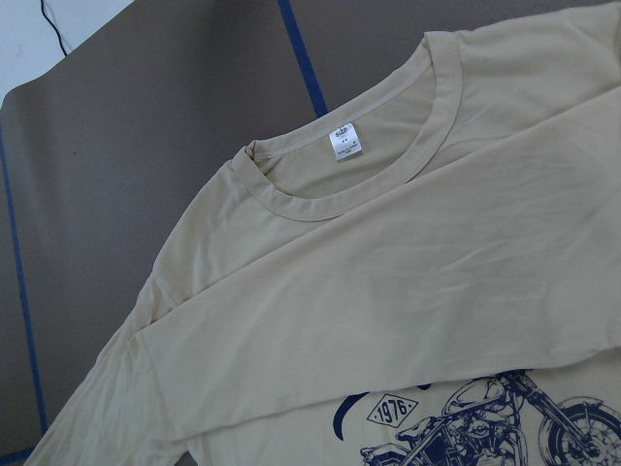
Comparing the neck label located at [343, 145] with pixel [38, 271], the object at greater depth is pixel [38, 271].
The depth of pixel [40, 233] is 497 millimetres.
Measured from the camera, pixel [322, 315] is 336 millimetres away.
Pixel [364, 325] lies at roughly 321 millimetres from the camera.
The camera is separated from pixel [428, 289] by 304 millimetres.
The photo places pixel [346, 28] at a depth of 351 millimetres.
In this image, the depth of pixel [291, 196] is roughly 359 millimetres.
